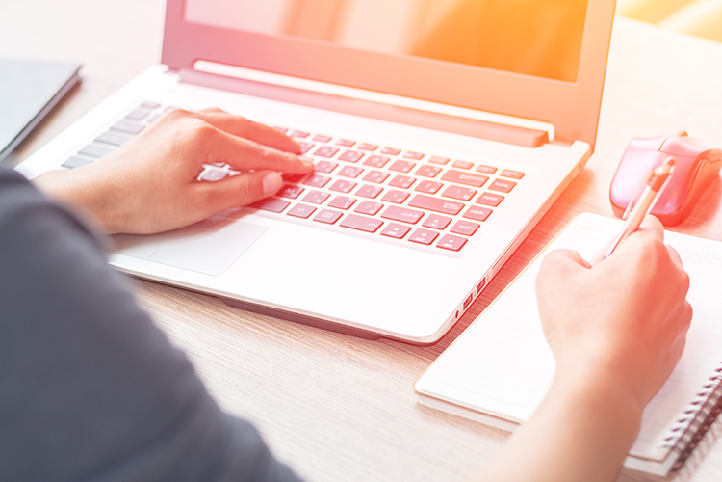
The laptop keyboard seen at <363, 187> and the laptop hinge seen at <372, 110>: distance?
a) 19.7 cm
b) 10.6 cm
b
How far away does the laptop hinge seen at <372, 110> sit from the point where this was shot?
a) 372.7 cm
b) 79.0 cm
c) 222.2 cm
d) 132.5 cm
b
Tell me how far it is between the point at <277, 301> and the keyboard key seen at <436, 204>.
a) 6.3 cm
b) 2.9 cm
c) 28.6 cm
d) 13.4 cm
d
Please tell me the depth of the keyboard key seen at <436, 204> as seen from the camera.
a) 18.4 cm
b) 68.2 cm
c) 44.1 cm
d) 28.5 cm
b
Estimate the real-world distance between the point at <308, 387> and the point at <167, 236>.
a) 16.3 cm
b) 10.0 cm
a
